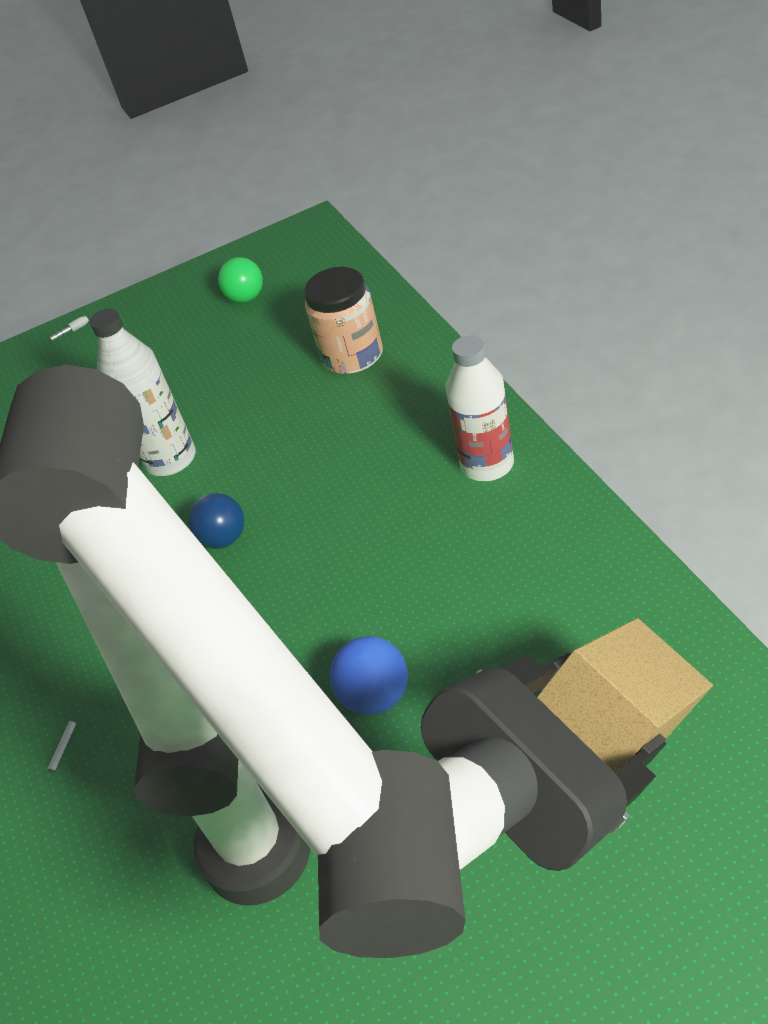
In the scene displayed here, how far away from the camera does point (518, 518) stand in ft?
3.397

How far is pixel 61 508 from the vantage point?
49.6 cm

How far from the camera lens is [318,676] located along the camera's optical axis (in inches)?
37.55

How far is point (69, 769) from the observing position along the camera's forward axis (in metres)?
0.936

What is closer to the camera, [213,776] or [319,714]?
[319,714]

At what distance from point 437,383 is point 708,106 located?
1933mm

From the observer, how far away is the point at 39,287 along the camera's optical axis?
273.4 centimetres

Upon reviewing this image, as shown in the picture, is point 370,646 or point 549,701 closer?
point 549,701

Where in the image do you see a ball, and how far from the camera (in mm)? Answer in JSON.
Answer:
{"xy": [216, 520], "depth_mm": 1043}

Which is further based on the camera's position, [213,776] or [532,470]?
[532,470]

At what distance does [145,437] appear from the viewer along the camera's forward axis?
3.709ft

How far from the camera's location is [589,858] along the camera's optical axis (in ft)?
2.610

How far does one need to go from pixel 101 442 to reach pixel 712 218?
2.181 metres

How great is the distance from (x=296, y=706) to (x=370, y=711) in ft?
1.323

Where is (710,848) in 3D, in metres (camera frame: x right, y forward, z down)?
(0.243, 0.784, 0.250)

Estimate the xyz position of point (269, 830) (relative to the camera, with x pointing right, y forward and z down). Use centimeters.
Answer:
(-8.7, 80.1, 24.2)

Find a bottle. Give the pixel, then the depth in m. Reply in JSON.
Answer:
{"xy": [150, 389], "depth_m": 1.094}

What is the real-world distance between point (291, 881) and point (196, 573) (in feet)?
1.338

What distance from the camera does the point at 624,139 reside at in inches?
105.76
